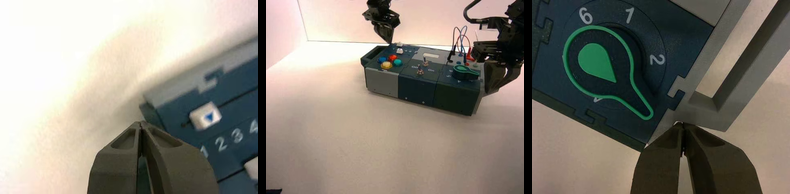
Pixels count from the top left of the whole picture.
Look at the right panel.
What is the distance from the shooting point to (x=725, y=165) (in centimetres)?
7.1

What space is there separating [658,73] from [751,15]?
0.409 ft

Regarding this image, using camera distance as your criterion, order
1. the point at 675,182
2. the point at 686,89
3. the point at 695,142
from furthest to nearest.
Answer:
the point at 686,89 → the point at 695,142 → the point at 675,182

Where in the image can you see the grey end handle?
[741,77]

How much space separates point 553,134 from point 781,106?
315 millimetres

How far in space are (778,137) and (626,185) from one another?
9.34 inches

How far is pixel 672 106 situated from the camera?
0.130 metres

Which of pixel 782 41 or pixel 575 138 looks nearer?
pixel 782 41

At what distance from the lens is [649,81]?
0.405 ft

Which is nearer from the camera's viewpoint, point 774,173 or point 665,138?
point 665,138

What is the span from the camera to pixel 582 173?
28.6 centimetres

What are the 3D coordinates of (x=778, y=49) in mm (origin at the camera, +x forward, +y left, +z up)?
(102, -74, 30)

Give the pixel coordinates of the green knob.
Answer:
(601, 66)

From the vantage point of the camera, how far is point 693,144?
0.103m

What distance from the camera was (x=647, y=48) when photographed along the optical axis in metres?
0.114

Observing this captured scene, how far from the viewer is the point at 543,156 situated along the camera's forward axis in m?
0.285

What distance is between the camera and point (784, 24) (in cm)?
9.5

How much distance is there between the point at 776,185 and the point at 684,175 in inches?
5.36

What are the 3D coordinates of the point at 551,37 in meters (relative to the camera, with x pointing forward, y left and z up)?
(0.121, 0.074, 0.040)
